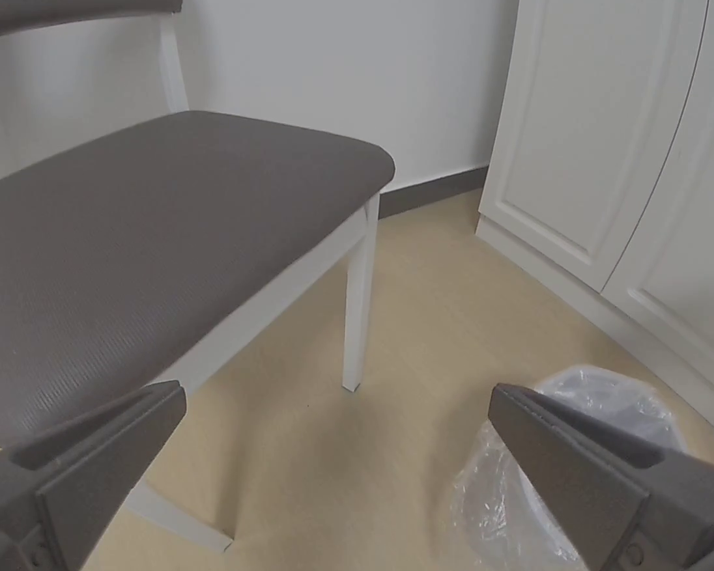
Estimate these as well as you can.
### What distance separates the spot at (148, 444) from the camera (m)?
0.08 metres

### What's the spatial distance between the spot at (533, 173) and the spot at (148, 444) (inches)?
34 inches

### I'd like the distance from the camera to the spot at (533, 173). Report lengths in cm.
73 centimetres

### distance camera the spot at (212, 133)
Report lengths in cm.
34 centimetres

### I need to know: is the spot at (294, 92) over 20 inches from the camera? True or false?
True

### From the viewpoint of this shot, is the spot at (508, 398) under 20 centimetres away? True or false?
True

